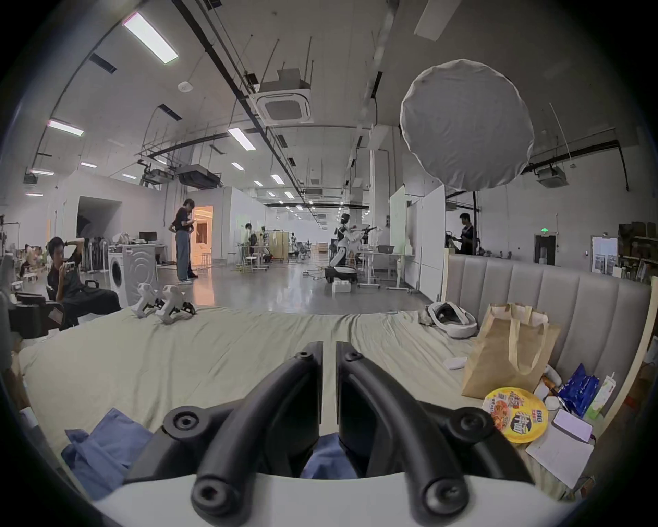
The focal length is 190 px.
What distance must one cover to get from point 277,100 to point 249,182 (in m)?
5.30

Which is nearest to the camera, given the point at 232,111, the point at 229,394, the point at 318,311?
the point at 229,394

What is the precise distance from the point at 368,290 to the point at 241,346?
10.949ft

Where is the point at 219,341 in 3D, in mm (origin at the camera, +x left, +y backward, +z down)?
(429, -650, 303)

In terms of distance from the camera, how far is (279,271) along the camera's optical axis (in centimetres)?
562.5

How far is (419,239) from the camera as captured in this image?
346.7 centimetres

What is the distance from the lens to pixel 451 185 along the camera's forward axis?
1.04 metres

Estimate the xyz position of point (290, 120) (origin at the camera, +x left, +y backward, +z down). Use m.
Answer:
(0.742, -3.075, -2.780)

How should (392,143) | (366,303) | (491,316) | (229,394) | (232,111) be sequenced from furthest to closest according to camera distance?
(392,143)
(232,111)
(366,303)
(229,394)
(491,316)

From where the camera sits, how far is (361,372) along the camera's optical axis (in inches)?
2.88

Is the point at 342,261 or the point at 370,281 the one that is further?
the point at 342,261

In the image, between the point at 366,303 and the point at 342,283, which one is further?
the point at 342,283

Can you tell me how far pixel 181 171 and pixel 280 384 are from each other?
25.242ft

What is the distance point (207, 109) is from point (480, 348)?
20.003 ft

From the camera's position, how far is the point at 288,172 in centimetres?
698.7

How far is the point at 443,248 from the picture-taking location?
2.43m

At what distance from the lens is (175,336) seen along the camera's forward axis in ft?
2.02

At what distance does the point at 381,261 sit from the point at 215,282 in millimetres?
4306

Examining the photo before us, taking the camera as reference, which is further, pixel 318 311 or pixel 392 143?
pixel 392 143

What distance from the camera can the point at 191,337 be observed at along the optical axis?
0.63m

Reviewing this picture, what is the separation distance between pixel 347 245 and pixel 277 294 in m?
1.89

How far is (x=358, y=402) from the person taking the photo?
0.07 meters

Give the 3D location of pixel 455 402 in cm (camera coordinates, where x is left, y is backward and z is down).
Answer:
(-32.8, -34.9, 35.8)
